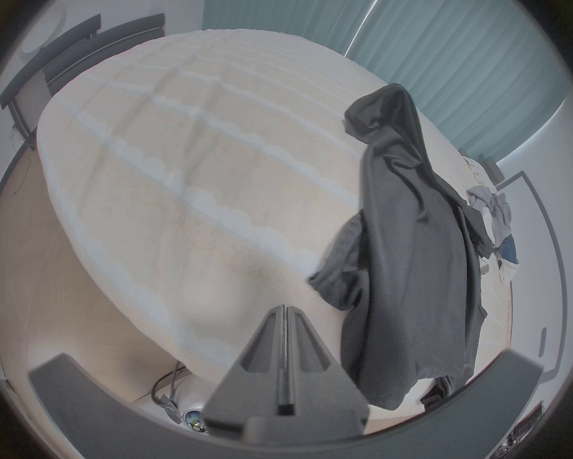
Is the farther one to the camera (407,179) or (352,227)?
(407,179)

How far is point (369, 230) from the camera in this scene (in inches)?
4.65

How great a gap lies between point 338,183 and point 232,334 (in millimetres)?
146

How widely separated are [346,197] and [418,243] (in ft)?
0.336

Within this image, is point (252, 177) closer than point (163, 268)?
No

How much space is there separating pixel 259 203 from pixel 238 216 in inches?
0.71

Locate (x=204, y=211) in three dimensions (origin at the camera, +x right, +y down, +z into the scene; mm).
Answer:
(-53, -12, 97)

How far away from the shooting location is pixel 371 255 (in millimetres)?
108

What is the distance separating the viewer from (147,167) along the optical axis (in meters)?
0.095

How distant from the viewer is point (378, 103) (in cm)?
15.0

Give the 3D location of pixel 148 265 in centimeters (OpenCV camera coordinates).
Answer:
(-8.2, 2.2, 7.6)

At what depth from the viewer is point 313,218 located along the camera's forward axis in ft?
0.395

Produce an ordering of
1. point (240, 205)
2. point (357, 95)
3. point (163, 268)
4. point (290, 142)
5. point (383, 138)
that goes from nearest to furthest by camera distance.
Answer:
point (163, 268), point (240, 205), point (290, 142), point (383, 138), point (357, 95)

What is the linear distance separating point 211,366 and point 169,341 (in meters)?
0.028

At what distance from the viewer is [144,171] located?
3.69 inches

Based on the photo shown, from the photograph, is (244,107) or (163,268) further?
(244,107)

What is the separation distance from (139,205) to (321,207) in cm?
13.6

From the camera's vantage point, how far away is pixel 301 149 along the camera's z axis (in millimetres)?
148

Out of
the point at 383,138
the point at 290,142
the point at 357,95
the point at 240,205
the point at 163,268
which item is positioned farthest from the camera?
the point at 357,95

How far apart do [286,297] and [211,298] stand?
44 millimetres

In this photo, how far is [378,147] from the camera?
17.4 cm

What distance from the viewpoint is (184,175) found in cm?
10.2

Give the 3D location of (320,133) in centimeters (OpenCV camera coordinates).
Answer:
(4.0, -11.4, 17.0)
